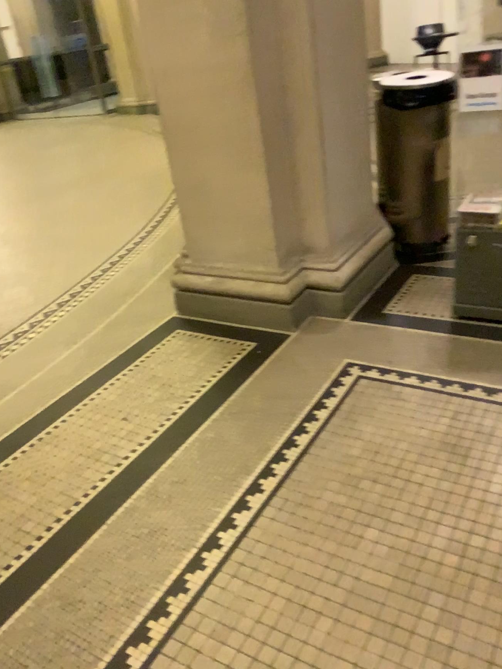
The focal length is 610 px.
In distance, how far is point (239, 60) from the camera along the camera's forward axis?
7.97 feet

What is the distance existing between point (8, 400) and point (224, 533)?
1.32 meters

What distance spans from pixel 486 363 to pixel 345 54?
1490 mm

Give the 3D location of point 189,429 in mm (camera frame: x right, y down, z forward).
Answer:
(-228, 355, 2271)

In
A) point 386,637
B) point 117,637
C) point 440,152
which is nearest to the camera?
point 386,637

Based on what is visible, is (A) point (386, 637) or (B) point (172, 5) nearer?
(A) point (386, 637)

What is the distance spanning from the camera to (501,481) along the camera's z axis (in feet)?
5.98

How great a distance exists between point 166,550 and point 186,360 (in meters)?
1.10

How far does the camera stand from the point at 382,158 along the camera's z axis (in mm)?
3373

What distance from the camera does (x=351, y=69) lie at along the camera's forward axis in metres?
2.76

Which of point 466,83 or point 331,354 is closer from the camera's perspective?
point 466,83

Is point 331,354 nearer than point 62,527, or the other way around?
point 62,527

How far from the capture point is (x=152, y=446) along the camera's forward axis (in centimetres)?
221

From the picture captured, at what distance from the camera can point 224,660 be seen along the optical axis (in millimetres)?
1452

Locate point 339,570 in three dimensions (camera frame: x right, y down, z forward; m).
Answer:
(0.24, 0.63, 1.62)

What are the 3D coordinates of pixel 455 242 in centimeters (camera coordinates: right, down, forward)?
(88, -40, 260)

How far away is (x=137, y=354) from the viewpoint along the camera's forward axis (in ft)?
9.34

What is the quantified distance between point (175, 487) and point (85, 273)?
7.57ft

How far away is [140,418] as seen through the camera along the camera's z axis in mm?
2382

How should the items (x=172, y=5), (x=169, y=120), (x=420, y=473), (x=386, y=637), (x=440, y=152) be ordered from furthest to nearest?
1. (x=440, y=152)
2. (x=169, y=120)
3. (x=172, y=5)
4. (x=420, y=473)
5. (x=386, y=637)

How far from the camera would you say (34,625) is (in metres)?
1.61

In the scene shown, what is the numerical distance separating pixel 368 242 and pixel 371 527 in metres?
1.76

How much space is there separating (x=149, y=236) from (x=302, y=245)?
1828 mm
